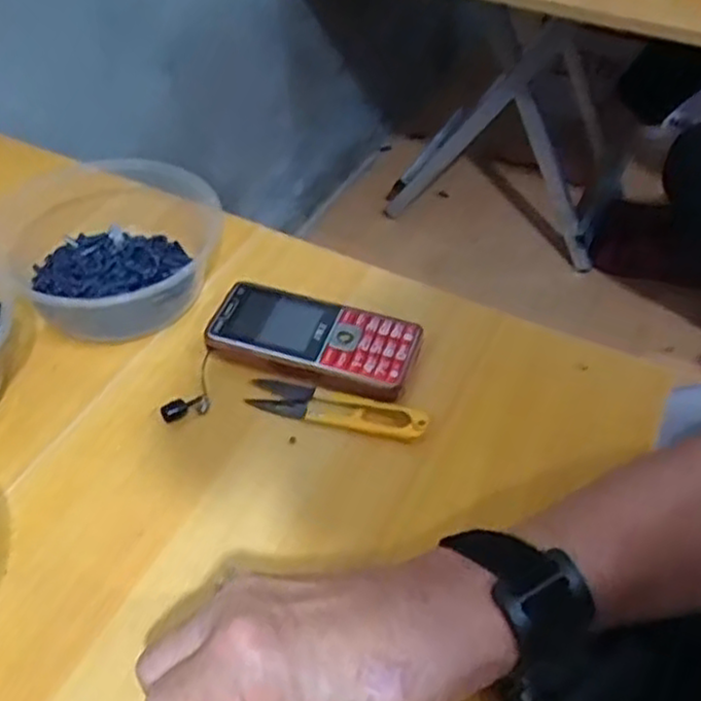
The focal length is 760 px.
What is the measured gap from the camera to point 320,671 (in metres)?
0.265

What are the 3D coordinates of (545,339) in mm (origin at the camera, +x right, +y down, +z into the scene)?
(124, -7, 492)

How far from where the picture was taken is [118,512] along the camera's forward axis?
0.394m

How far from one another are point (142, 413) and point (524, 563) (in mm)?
239

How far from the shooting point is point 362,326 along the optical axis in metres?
0.467

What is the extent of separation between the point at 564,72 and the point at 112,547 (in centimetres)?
121.0

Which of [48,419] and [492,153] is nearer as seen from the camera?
[48,419]

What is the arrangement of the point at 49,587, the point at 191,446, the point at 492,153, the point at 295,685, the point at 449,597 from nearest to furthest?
the point at 295,685 → the point at 449,597 → the point at 49,587 → the point at 191,446 → the point at 492,153

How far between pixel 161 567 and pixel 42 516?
0.236 feet

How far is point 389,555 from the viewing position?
1.287 feet

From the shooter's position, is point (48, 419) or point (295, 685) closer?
point (295, 685)

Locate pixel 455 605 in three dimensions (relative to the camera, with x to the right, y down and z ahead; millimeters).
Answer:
(39, 96, 290)

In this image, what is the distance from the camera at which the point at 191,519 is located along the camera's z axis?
1.294 feet

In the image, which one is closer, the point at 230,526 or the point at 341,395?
the point at 230,526

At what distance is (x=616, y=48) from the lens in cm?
138.8

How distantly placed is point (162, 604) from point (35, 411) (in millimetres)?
153

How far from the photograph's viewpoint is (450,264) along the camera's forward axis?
1414 mm

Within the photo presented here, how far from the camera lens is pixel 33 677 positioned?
13.12 inches

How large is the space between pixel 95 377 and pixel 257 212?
33.37 inches

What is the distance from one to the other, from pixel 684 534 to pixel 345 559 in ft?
0.516

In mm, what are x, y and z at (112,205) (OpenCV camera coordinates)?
(-175, -107, 546)

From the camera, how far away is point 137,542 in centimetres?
38.3

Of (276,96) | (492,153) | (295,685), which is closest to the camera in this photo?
(295,685)
